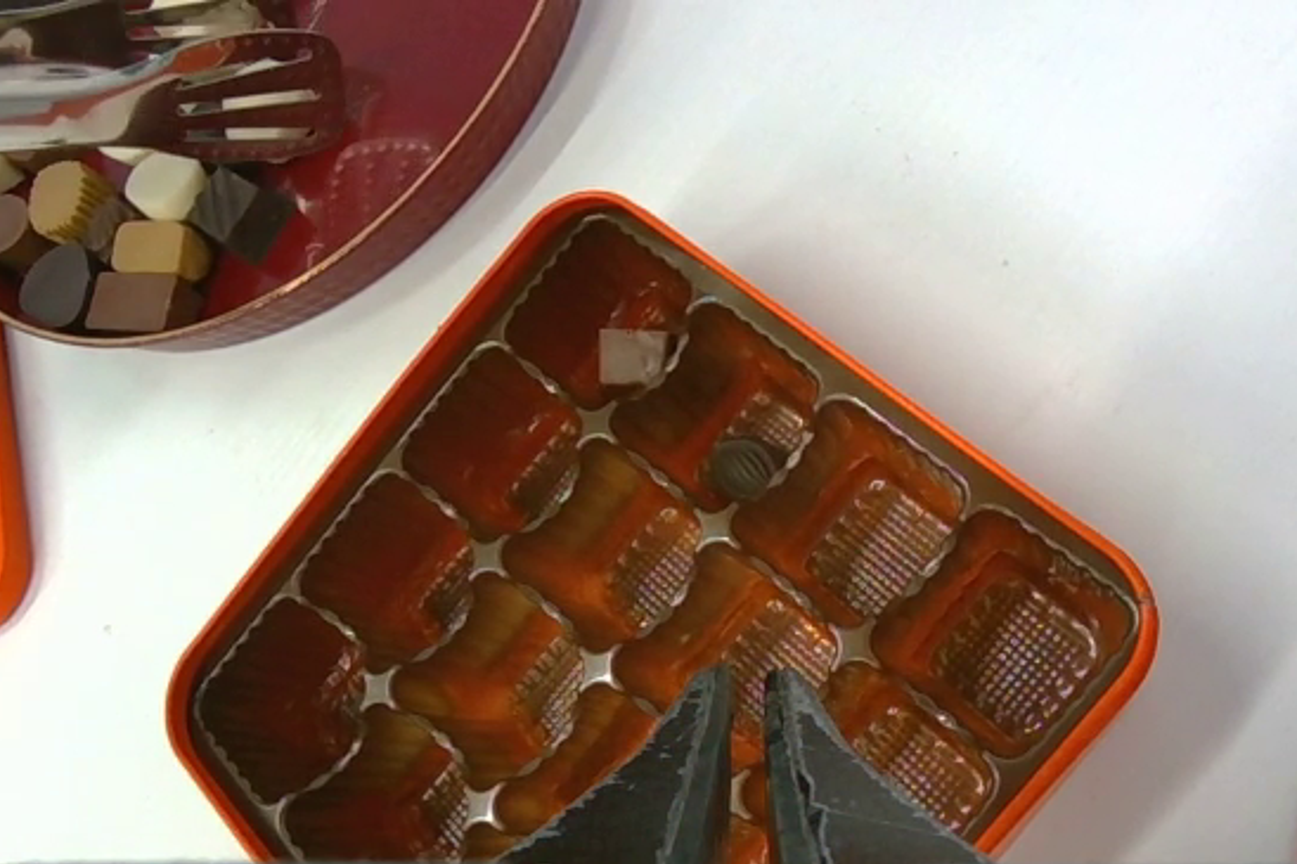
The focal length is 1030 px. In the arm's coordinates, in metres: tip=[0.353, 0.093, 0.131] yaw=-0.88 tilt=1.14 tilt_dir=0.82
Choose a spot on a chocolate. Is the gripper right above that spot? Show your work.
Chocolate: at (143, 301)
Spot straight below the gripper: (879, 744)
Offset right in the picture ≈ -0.248 m
Offset up in the picture ≈ 0.152 m
Picture right, in the arm's axes = (cos(yaw), sin(yaw)) = (cos(-0.88), sin(-0.88)) = (0.637, -0.771)
Picture up, in the arm's axes = (-sin(yaw), cos(yaw)) = (0.771, 0.637)
Move = offset right × picture right + offset up × picture up = -0.248 × (0.637, -0.771) + 0.152 × (0.771, 0.637) = (-0.041, 0.288) m
Goal = tip + move = (0.353, 0.093) + (-0.041, 0.288) = (0.312, 0.381) m
Distance to move = √((-0.041)² + 0.288²) = 0.291 m
Lined up (within 0.02 m)? 0.291 ≥ 0.02, so no
